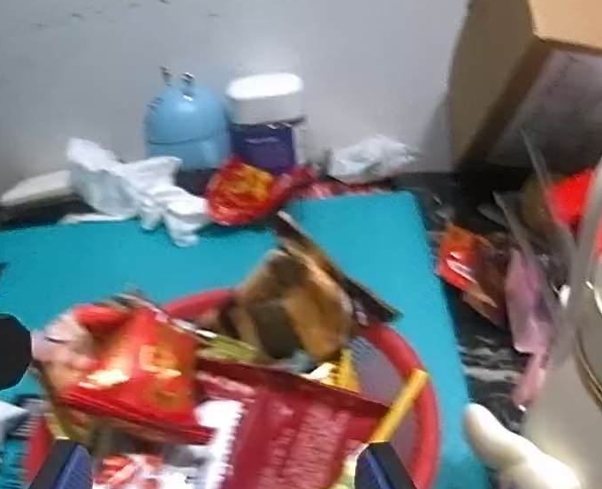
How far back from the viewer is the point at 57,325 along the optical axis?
8.54 inches

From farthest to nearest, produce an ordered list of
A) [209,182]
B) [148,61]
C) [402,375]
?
[148,61]
[209,182]
[402,375]

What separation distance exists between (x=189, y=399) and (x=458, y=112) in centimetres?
39.1

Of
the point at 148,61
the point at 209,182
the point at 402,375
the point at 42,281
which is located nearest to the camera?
the point at 402,375

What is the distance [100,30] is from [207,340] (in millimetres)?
404

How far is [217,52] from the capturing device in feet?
1.677

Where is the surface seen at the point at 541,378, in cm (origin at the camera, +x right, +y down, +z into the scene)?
(8.8, 4.6, 18.0)

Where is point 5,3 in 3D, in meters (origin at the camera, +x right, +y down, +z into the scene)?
(-0.300, -0.268, 0.479)

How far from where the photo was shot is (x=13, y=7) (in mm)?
483

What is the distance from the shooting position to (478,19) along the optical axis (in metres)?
0.372

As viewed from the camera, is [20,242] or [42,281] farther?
[20,242]

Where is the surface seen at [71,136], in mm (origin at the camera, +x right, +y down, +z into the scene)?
(-251, -126, 562)

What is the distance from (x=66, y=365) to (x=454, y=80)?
0.415 m

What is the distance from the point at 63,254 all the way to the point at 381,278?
0.913ft

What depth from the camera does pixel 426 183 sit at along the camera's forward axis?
0.504 metres

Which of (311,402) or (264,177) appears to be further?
(264,177)

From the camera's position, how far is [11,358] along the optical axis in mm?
118

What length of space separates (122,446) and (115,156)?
1.483 feet

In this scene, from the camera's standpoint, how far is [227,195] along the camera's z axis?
450 millimetres

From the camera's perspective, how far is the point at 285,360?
10.23 inches

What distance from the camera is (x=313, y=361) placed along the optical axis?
10.11 inches

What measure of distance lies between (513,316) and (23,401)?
0.318 meters
